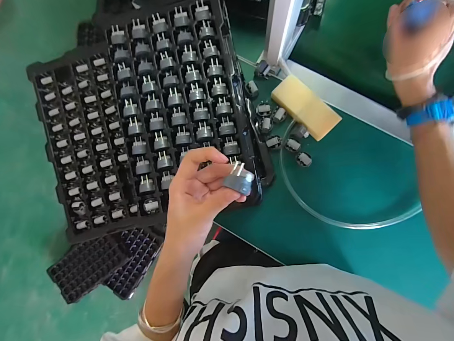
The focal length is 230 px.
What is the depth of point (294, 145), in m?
0.40
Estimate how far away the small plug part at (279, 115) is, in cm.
41.8
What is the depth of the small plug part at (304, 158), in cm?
41.1
